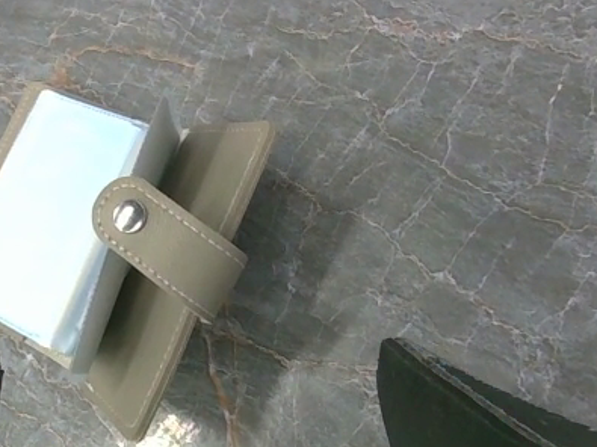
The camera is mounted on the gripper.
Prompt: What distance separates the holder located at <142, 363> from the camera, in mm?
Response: 189 mm

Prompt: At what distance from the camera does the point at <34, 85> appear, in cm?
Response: 28.4 cm

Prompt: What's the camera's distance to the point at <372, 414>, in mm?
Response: 215 mm

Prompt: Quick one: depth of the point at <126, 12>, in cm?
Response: 29.0 cm

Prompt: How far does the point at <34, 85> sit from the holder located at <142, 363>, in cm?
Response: 15.8 cm

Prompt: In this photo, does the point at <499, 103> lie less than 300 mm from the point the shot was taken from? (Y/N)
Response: Y

